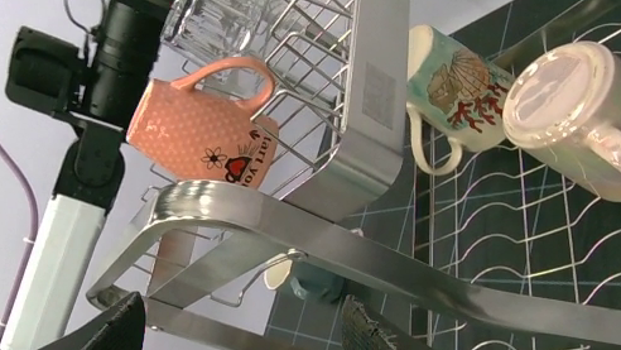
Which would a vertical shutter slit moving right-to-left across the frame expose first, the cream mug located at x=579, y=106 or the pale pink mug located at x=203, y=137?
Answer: the cream mug
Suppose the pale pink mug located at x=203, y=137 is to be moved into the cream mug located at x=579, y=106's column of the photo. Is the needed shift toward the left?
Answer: no
